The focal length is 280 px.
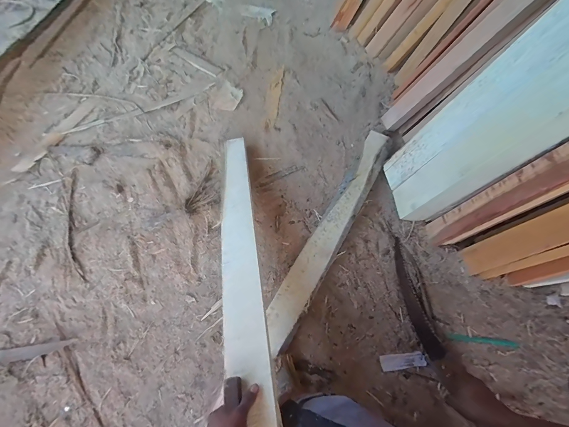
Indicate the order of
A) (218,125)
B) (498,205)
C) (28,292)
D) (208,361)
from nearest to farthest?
1. (498,205)
2. (208,361)
3. (28,292)
4. (218,125)

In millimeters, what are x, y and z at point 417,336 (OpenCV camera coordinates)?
(341, 316, 707)

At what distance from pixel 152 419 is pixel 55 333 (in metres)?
0.361

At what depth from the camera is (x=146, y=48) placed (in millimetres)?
1410

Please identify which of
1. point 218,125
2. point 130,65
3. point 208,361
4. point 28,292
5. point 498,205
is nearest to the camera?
point 498,205

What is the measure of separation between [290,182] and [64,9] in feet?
5.302

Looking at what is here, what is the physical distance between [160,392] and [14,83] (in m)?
1.434

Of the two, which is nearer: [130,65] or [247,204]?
[247,204]

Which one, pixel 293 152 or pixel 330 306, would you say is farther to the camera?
pixel 293 152

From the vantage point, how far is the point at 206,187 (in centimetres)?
95.7

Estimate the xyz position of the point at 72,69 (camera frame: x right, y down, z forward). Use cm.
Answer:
(-100.4, -68.1, 130.3)

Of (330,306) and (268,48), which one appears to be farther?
(268,48)

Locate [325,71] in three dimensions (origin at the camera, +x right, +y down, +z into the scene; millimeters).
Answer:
(187, -645, 1256)

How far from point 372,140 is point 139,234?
2.782 ft

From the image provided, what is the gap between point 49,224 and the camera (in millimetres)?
897

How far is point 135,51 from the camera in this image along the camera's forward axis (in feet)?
4.571

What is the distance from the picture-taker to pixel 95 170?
101.4 centimetres

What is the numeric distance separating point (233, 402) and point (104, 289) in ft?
1.800

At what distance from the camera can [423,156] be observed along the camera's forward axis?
794 mm

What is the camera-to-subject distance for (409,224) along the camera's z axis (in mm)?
849

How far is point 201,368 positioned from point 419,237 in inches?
27.85

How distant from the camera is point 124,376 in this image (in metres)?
0.686

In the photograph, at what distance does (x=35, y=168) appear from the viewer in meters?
1.014
